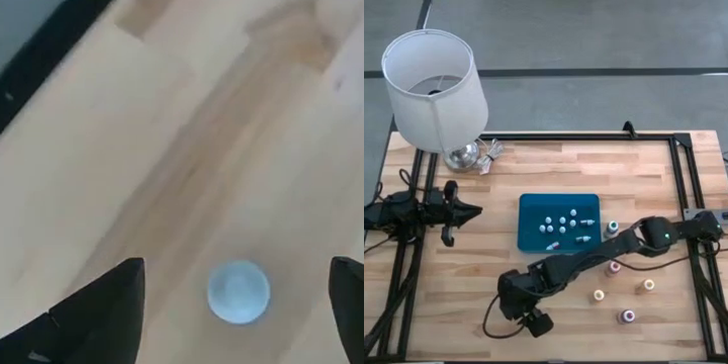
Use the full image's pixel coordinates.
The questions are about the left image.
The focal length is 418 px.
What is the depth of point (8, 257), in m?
0.16
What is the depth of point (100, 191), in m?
0.16
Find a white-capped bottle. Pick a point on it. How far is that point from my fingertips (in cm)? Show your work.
Where the fingertips would meet: pixel (246, 281), depth ≈ 10.9 cm
White-capped bottle: pixel (238, 292), depth ≈ 11.1 cm
Ahead = object depth - fingertip depth = 11.1 - 10.9 = 0.2 cm
Right of the fingertips ≈ -0.2 cm
Down from the fingertips ≈ 0.3 cm
Straight-line distance = √(ahead² + right² + down²) = √(0.2² + (-0.2)² + 0.3²) = 0.4 cm
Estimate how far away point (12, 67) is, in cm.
18.1
